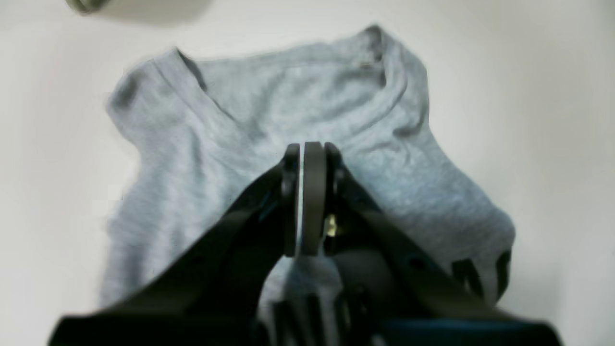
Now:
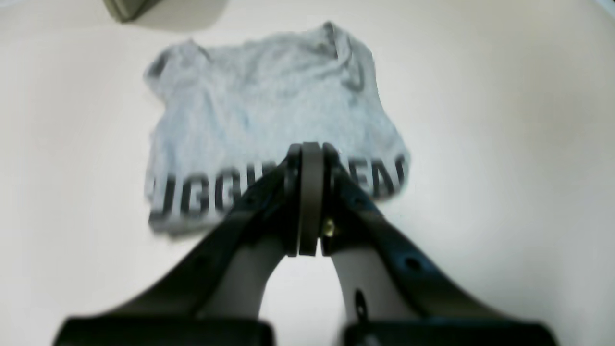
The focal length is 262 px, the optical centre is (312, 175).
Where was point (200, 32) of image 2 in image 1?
[186, 28]
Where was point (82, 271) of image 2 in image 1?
out of view
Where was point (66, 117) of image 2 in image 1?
[0, 173]
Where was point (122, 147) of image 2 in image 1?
[78, 230]
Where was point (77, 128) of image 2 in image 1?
[16, 194]
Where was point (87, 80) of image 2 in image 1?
[31, 110]
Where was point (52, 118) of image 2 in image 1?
out of view
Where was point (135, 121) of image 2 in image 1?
[97, 183]
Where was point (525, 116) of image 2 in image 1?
out of view
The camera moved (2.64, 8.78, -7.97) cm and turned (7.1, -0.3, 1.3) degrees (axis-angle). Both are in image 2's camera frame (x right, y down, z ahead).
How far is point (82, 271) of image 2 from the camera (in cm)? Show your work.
In image 1: out of view, so can't triangulate
Estimated depth ~ 18.6 cm
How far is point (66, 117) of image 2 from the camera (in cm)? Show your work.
In image 1: (0, 173)
Lens distortion: too large to triangulate
Estimated depth ~ 26.8 cm
